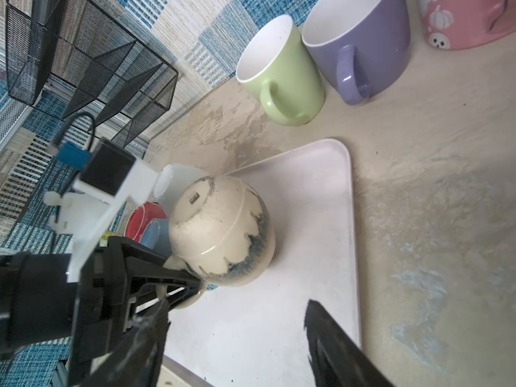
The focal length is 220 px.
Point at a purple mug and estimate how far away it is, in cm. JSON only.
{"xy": [360, 44], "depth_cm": 19.3}
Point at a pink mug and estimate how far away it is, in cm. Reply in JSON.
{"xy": [467, 23], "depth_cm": 17.6}
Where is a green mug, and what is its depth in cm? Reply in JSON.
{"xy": [282, 76], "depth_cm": 24.6}
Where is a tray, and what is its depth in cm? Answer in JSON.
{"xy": [316, 201], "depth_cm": 24.6}
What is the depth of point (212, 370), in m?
0.258
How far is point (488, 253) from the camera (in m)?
0.145
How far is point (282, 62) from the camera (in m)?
0.235
